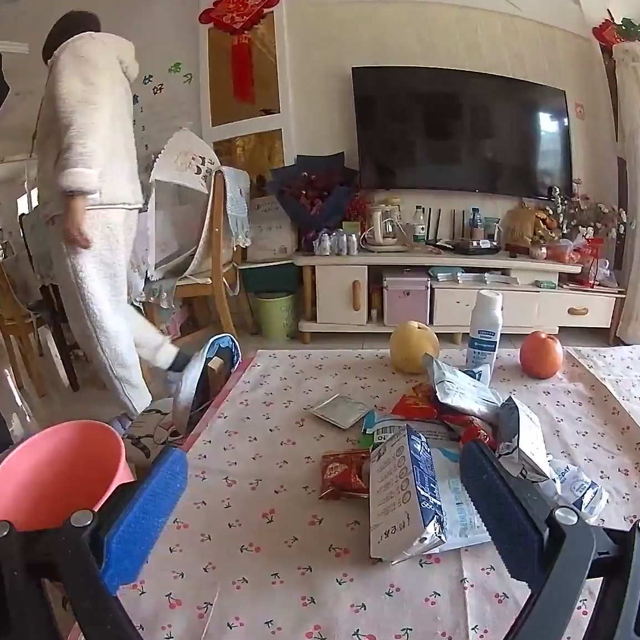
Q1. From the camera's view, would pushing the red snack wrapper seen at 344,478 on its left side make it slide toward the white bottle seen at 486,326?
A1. Yes.

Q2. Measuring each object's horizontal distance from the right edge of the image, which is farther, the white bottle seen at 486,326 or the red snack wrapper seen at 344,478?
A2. The red snack wrapper.

